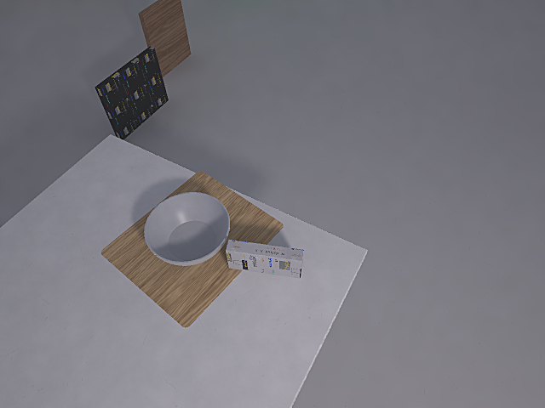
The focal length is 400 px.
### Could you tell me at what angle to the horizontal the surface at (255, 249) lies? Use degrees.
1°

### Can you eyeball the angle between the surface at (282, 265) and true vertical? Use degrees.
0°

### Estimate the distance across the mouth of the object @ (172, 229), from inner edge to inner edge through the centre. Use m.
0.189 m

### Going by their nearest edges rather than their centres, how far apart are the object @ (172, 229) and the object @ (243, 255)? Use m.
0.011 m

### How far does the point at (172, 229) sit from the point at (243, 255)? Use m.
0.222 m

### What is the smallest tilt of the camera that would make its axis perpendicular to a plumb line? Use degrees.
53°

